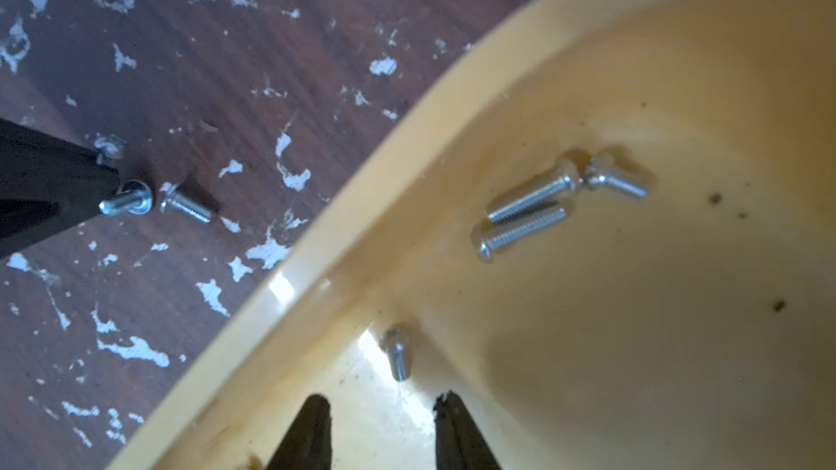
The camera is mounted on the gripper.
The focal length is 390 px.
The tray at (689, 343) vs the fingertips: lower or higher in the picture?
higher
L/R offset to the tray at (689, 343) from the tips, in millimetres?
right by 77 millimetres
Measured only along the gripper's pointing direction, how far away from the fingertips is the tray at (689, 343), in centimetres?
0.9 centimetres
